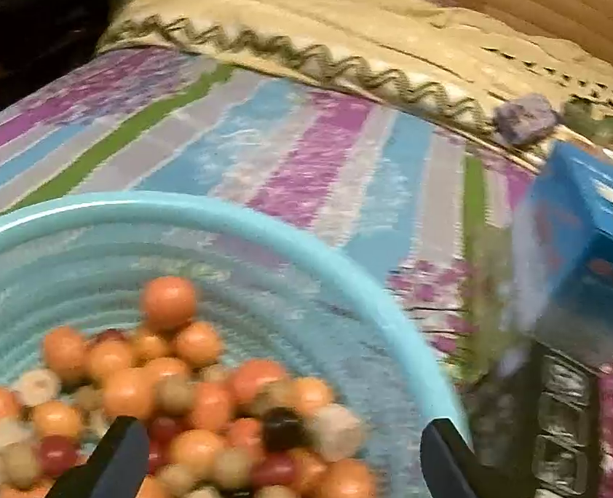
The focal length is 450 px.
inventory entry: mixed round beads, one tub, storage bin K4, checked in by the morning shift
[request] Quick one: depth of the striped bedspread at (306, 165)? Tell me briefly.
[reply] Somewhere near 587 millimeters.
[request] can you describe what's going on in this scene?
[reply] a light blue bowl full of small round beads or berries in orange, dark red and tan sits on a striped, flowery cloth. there's a blue box off to the right and a yellowish fabric with a wavy trim at the back. two dark gripper fingers poke in at the bottom.
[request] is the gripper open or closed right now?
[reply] it's open
[request] Depth to the spot at pixel (89, 155), please. Answer in a sentence.
[reply] I'd estimate 506 millimeters.
[request] What's the 3D distance the spot at pixel (277, 352) to the striped bedspread at (306, 165)? Tell me briefly.
[reply] Around 317 millimeters, point to point.
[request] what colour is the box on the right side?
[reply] blue
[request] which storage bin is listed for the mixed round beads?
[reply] bin K4
[request] Distance of the spot at pixel (277, 352) from camera < 550 millimeters?
[reply] Yes.
